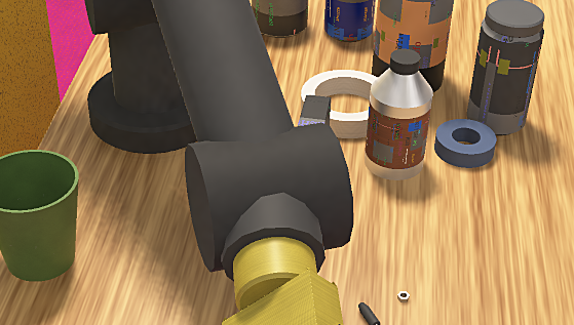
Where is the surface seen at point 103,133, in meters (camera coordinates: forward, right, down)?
(1.107, -0.202, -0.031)

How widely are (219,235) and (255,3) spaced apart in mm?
558

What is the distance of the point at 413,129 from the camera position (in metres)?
1.039

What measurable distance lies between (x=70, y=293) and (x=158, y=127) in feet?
0.753

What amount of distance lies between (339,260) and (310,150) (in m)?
0.185

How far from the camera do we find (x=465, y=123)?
1131 mm

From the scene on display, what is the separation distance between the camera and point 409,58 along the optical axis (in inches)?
40.03

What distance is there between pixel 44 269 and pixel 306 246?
27.8 centimetres

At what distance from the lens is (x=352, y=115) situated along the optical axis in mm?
1130

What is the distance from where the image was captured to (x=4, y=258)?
940mm

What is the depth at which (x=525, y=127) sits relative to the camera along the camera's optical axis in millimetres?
1160

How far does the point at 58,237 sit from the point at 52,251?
1.7 centimetres

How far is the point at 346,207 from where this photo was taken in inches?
32.49

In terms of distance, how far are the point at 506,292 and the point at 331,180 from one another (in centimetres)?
23.8

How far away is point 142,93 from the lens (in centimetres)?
108.8

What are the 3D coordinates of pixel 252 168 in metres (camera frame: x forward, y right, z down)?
(0.810, -0.028, 0.005)

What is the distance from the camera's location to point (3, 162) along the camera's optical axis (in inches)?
36.88

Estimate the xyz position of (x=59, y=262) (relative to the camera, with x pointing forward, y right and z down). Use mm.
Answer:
(938, -212, 94)
